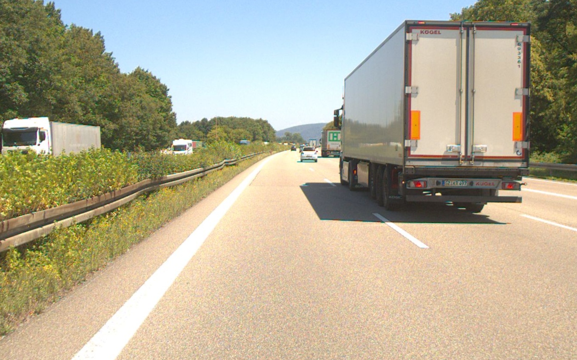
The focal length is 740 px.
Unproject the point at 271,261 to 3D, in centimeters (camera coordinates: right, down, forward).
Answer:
(-23, 104, 997)

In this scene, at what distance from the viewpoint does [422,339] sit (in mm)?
5987

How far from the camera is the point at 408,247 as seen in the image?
1138cm

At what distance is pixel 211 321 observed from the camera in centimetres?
649

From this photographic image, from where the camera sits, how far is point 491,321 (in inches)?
258

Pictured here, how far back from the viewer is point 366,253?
35.4 feet

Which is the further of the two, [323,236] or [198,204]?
[198,204]

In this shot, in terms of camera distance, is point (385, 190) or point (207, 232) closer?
point (207, 232)

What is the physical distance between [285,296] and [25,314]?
100 inches

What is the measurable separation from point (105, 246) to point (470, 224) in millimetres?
7788

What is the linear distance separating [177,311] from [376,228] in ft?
25.0

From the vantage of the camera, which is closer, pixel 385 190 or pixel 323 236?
pixel 323 236

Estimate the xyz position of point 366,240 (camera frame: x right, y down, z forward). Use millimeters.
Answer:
(1284, 955, 12227)

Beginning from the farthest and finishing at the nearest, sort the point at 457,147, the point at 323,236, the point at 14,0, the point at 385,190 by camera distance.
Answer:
the point at 14,0 → the point at 385,190 → the point at 457,147 → the point at 323,236

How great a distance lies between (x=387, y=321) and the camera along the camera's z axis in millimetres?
6583

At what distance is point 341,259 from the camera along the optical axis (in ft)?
33.1

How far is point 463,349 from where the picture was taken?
5.70 metres

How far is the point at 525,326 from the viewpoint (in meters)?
6.44

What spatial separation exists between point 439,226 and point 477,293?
6.72 metres

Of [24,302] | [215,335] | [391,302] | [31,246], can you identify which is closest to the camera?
[215,335]

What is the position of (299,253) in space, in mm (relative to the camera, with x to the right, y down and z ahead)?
(152, 1006, 10724)

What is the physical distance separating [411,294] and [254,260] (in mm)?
2833

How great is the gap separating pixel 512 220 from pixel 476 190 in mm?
2053
